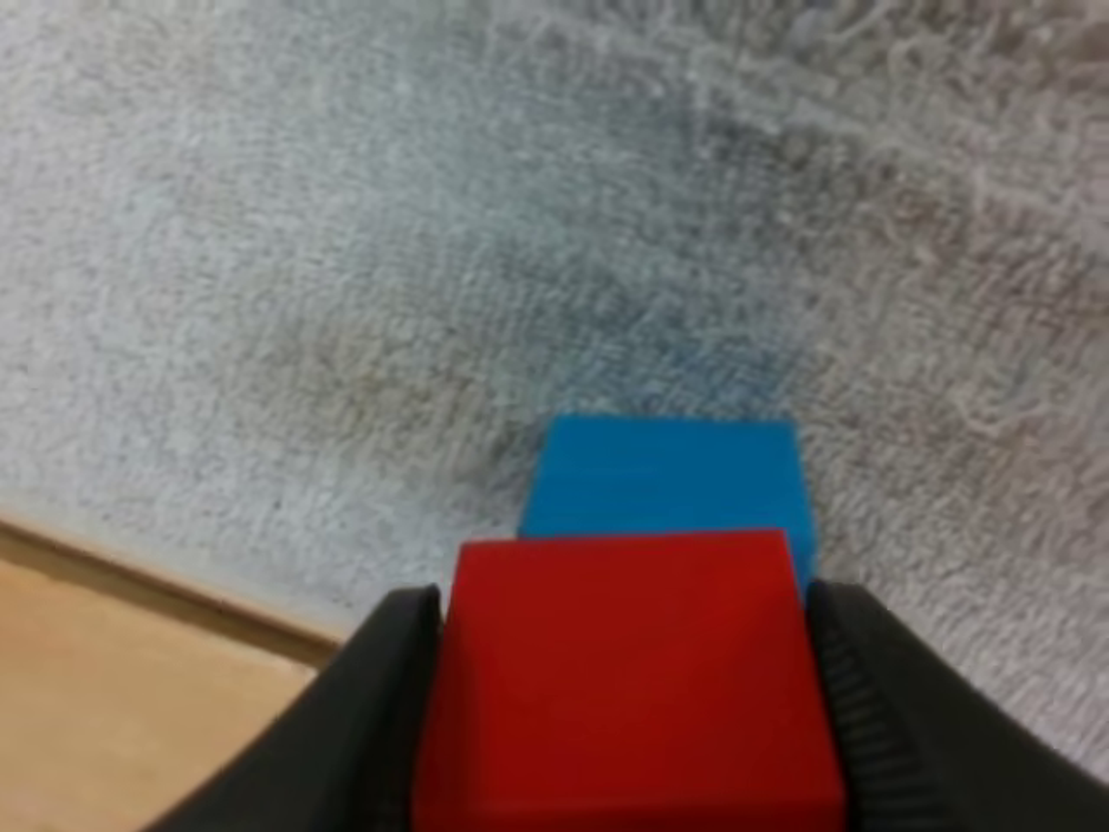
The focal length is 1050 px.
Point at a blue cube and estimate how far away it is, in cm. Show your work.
Location: (617, 475)
Opposite edges: (541, 457), (810, 510)
Span in pixels = sqrt((810 - 541)^2 + (510 - 457)^2) = 274 px
Actual span ≈ 4.1 cm
Depth = focal length * actual span / span in pixels = 1050 * 4.1 / 274 = 15.7 cm
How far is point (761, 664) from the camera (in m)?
0.117
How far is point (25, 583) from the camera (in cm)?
20.4
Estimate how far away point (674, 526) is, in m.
0.145
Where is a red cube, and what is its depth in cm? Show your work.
Location: (626, 680)
Opposite edges: (435, 681), (817, 681)
Span in pixels = 817 - 435 = 382 px
Actual span ≈ 4.2 cm
Depth = focal length * actual span / span in pixels = 1050 * 4.2 / 382 = 11.5 cm
